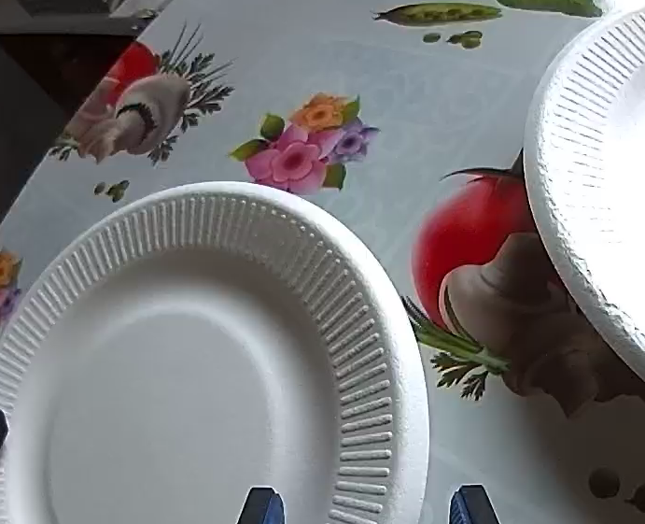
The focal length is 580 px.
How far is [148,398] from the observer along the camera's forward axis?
17.6 cm

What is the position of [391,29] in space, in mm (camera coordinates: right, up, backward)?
(28, 103, -236)

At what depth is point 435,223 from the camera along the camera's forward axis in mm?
174

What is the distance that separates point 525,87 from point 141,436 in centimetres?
17.5

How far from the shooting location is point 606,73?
0.160 meters

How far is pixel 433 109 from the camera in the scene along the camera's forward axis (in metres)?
0.200

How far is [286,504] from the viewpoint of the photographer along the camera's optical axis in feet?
0.455

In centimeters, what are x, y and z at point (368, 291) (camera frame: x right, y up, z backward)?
(1.2, -0.8, -14.5)

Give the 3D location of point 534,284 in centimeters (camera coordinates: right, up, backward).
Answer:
(5.8, -0.5, -15.0)

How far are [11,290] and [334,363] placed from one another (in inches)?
7.68

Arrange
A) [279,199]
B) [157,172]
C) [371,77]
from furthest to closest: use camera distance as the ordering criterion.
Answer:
1. [157,172]
2. [371,77]
3. [279,199]

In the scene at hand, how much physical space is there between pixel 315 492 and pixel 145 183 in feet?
0.550

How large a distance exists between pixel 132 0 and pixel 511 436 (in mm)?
418

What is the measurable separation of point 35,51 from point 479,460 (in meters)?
1.035

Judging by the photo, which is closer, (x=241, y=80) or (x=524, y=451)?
(x=524, y=451)

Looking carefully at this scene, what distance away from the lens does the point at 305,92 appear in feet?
0.767

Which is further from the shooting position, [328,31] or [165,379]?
[328,31]

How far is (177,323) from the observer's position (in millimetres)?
184

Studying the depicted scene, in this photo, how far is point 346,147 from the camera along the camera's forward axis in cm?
20.7

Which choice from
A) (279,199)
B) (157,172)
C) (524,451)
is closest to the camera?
(524,451)

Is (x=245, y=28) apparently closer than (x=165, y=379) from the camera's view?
No

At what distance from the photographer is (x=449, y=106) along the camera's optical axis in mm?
197

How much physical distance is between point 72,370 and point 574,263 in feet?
0.564
